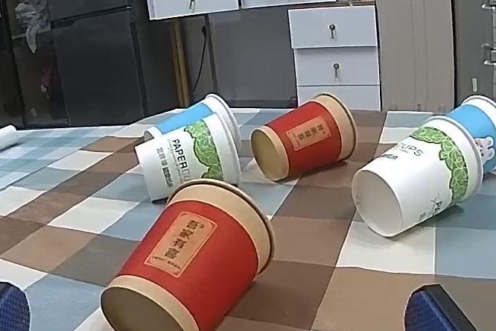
Question: If this photo were mirrored by mistake, on which side of the red-and-kraft paper cup at pixel <210, 241> would the red cup at pixel <317, 134> appear, right or left?
Answer: left

Question: Would a person facing the camera see the red cup at pixel <317, 134> to the right of the red-and-kraft paper cup at pixel <210, 241>?
Answer: no

Question: Someone ordered these by distance from the lens, farthest first: the red-and-kraft paper cup at pixel <210, 241>, then the red cup at pixel <317, 134>. Is that wrong or correct?
Answer: wrong

Question: If a loop walks image rows from top to bottom, which of the red cup at pixel <317, 134> or the red-and-kraft paper cup at pixel <210, 241> does it hit first?
Answer: the red cup

